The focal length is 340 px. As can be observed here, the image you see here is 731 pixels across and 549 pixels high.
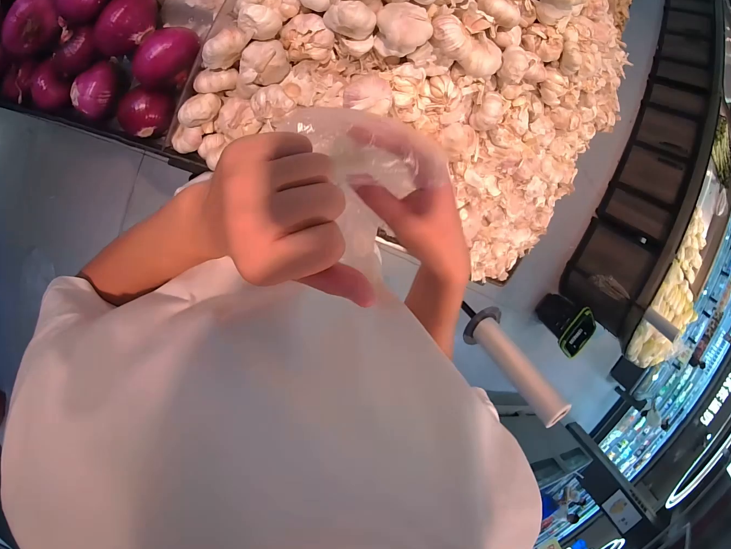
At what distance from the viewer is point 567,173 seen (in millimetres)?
612

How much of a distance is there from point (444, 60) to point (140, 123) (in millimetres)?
398

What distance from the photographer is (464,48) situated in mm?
298

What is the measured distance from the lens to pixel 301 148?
17.8 centimetres

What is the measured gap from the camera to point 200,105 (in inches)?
13.43

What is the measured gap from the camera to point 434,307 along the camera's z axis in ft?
1.18

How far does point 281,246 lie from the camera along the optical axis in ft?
0.54

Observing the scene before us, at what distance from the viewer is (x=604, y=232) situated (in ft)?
7.17

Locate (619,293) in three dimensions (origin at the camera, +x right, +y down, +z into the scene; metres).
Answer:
(1.865, 0.131, 1.939)

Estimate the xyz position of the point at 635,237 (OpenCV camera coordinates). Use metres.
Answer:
(2.071, -0.293, 1.933)

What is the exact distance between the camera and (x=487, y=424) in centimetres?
25.5

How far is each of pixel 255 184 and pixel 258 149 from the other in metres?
0.02

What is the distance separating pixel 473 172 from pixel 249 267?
0.43 metres

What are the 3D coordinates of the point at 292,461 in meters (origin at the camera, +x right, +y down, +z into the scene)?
(-0.039, 0.101, 0.157)

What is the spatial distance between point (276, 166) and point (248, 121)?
0.27 metres

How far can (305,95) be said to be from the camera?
368 millimetres

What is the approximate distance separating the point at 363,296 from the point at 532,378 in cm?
59.1
